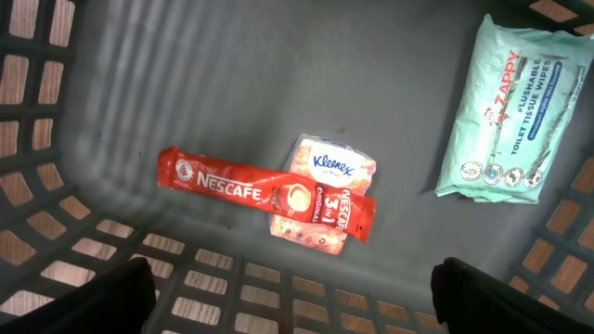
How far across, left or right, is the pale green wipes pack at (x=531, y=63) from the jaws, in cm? It's 14.6 centimeters to the right.
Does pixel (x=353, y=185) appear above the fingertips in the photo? Yes.
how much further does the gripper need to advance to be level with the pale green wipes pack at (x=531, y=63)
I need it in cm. 12.5 centimeters in the pointing direction.
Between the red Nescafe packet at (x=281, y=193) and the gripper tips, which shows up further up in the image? The red Nescafe packet at (x=281, y=193) is further up in the image.
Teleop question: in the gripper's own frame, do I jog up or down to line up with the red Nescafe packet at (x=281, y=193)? Move down.
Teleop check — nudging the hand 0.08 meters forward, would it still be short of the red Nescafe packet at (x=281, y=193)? Yes
